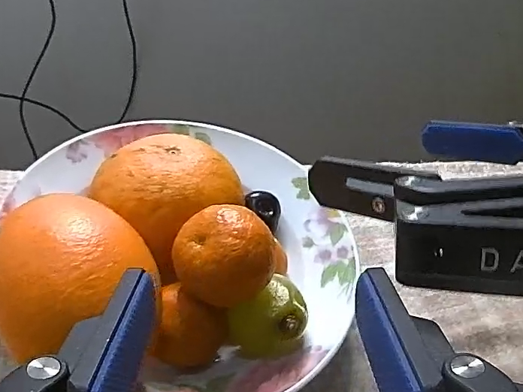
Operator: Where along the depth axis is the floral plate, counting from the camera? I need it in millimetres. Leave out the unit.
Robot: 163
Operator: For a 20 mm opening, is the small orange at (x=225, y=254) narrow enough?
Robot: No
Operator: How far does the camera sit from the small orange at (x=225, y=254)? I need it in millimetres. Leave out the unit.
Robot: 161
